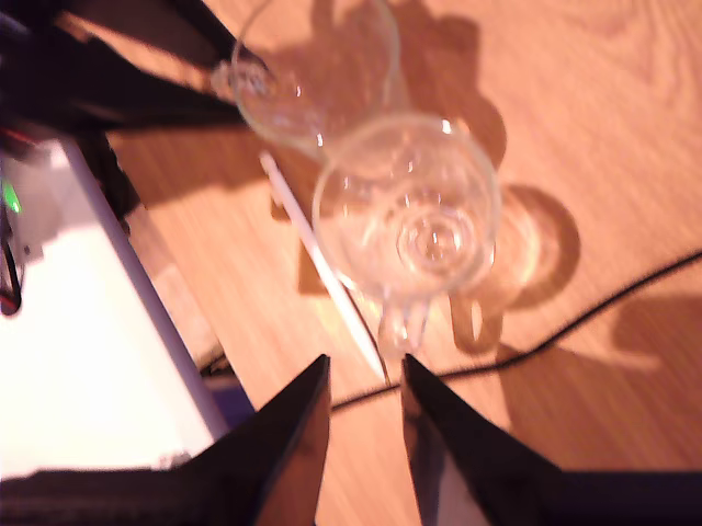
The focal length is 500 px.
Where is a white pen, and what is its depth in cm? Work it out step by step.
Pixel: (283, 196)
Edges: (260, 154), (385, 380)
Size in pixels = sqrt((385 - 260)^2 + (380 - 154)^2) = 258 px
Physical size ≈ 15.2 cm
Depth = focal length * physical size / size in pixels = 500 * 15.2 / 258 = 29.5 cm
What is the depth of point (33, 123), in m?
0.14
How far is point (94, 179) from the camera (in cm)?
34.9
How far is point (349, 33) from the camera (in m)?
0.30
